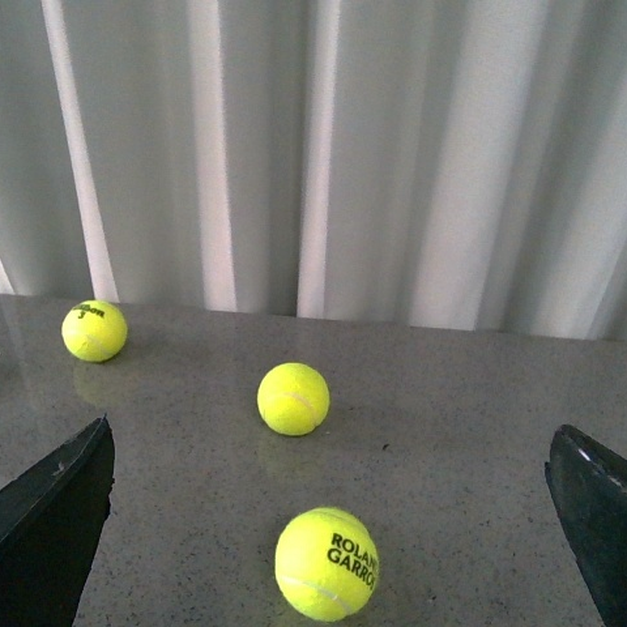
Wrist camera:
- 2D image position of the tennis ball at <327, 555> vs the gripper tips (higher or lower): lower
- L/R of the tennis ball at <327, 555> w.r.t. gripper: right
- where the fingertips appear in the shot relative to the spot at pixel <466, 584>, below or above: above
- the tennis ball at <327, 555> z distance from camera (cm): 31.0
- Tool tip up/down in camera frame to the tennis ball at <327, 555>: down
